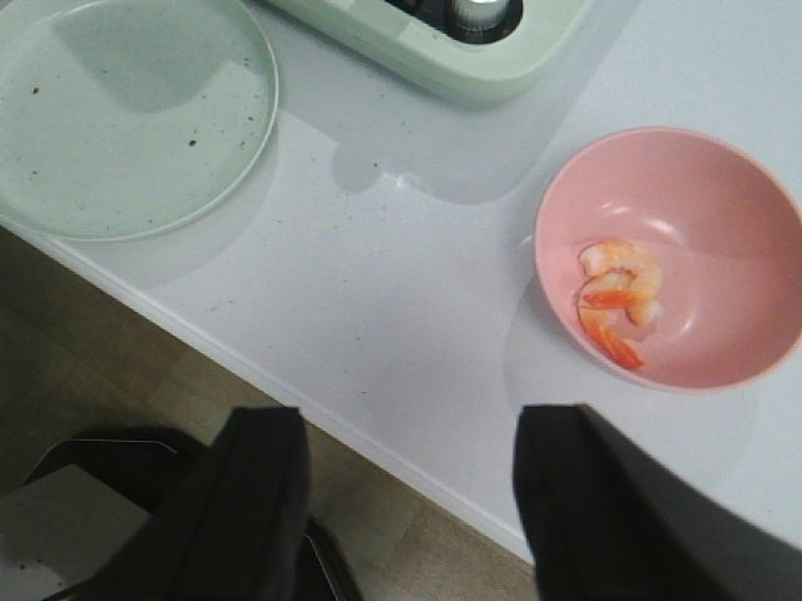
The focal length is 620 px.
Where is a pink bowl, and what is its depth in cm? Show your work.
Position in the image: (678, 193)
Edges: (667, 128), (667, 388)
Span in the image = 388 − 128 = 260 px
True span ≈ 13.0 cm
Depth = focal length × true span / span in the image = 620 × 13.0 / 260 = 31.0 cm
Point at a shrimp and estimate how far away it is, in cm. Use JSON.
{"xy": [594, 319], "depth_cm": 32.7}
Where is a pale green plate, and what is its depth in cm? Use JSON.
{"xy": [138, 103], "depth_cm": 37.1}
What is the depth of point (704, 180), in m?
0.33
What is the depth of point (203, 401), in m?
1.08
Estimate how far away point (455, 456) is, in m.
0.32
